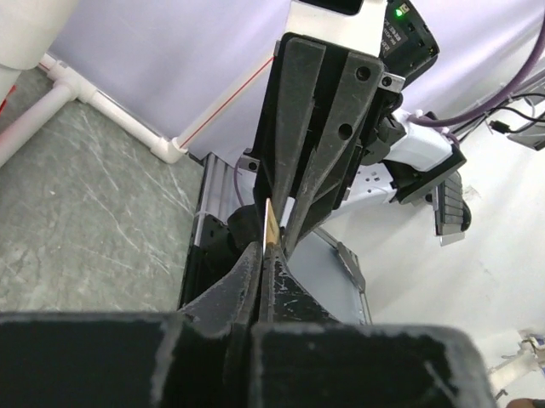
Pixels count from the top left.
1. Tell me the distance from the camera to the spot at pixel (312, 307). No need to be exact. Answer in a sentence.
It's roughly 8 cm from the lens.
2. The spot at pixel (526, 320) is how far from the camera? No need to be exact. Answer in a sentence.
Its depth is about 180 cm.
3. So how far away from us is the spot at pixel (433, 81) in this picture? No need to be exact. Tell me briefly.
Approximately 77 cm.
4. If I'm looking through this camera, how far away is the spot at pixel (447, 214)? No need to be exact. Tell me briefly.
Somewhere near 78 cm.
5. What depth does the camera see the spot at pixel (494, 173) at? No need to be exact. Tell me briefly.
109 cm, roughly.
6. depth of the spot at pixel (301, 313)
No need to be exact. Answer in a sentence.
The spot at pixel (301, 313) sits about 8 cm away.
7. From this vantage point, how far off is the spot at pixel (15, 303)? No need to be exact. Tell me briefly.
38 cm, roughly.
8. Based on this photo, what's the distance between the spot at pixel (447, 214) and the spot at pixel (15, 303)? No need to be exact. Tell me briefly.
Approximately 76 cm.
